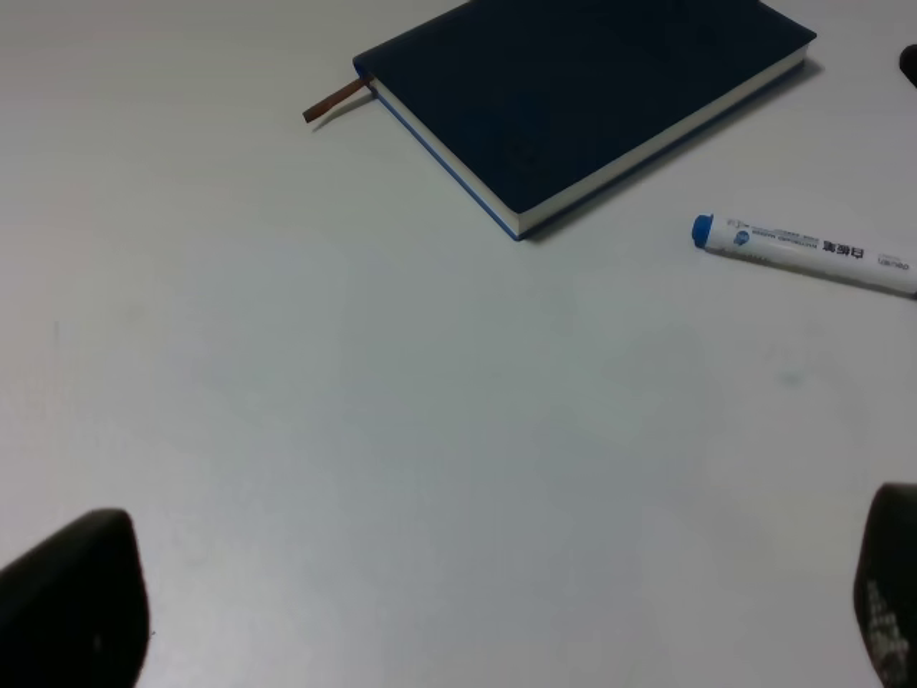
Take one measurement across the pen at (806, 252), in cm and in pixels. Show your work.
Real span ≈ 1.7 cm
Edges: (802, 271), (810, 236)
Span in pixels = √((810 - 802)² + (271 - 236)²) = 36 px
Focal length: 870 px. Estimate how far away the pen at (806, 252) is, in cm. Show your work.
Distance from the camera = focal length · real span / span in pixels = 870 · 1.7 / 36 = 41.1 cm
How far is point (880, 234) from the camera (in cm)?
44.1
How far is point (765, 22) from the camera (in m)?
0.50
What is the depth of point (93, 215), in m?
0.47
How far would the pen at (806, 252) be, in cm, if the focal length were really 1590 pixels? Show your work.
Distance from the camera = focal length · real span / span in pixels = 1590 · 1.7 / 36 = 75.1 cm
